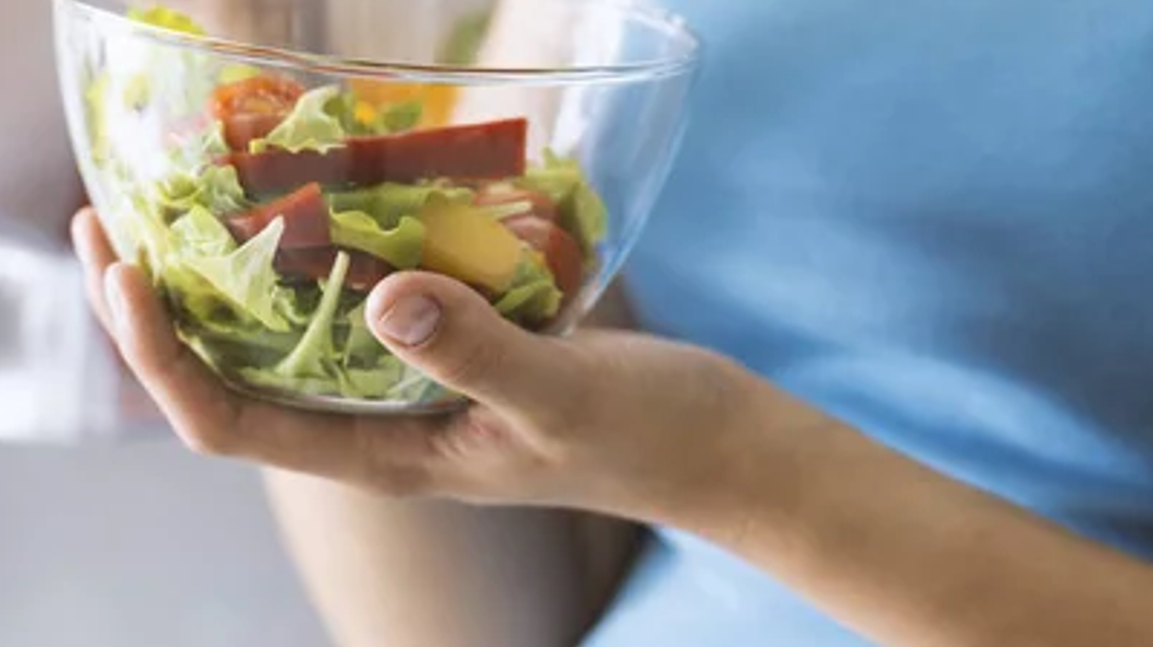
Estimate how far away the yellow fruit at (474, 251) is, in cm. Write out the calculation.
Endpoints: (420, 214), (523, 261)
Actual size ≈ 3.0 cm
Size in pixels = sqrt((523 - 420)^2 + (261 - 214)^2) = 113 px
Focal length ≈ 2210 px
Distance = focal length * actual size / size in pixels = 2210 * 3.0 / 113 = 58.7 cm
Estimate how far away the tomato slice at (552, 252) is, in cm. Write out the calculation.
Endpoints: (516, 215), (577, 292)
Actual size ≈ 2.7 cm
Size in pixels = sqrt((577 - 516)^2 + (292 - 215)^2) = 98 px
Distance = focal length * actual size / size in pixels = 2210 * 2.7 / 98 = 60.9 cm
